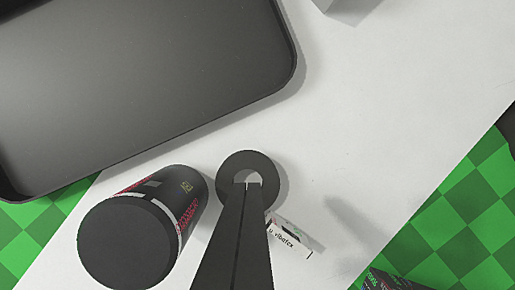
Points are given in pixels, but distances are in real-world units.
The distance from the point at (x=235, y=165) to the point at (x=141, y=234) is 11.8 centimetres.
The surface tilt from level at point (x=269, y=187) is 0 degrees.
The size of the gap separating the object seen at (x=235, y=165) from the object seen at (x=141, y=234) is 1.0 centimetres.
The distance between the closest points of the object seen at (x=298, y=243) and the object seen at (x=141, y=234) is 6.5 centimetres.
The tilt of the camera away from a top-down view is 6 degrees.
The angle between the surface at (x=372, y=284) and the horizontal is 90 degrees.
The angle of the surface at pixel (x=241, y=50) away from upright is 90 degrees.
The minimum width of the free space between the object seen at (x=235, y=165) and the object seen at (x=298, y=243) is 0.8 centimetres.
